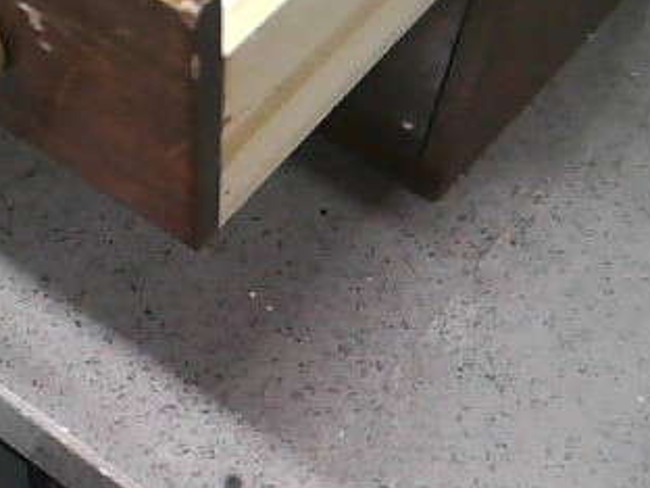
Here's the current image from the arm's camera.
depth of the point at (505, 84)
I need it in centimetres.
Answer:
Around 41.1 centimetres.
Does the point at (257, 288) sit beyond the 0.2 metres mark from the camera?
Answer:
yes
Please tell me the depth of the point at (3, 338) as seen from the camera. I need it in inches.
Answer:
Roughly 14.0 inches from the viewpoint.
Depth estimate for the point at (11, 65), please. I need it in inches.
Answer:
Looks like 9.7 inches.
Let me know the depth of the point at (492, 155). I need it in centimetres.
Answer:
Roughly 44.4 centimetres from the viewpoint.
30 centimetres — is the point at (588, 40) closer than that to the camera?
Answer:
no
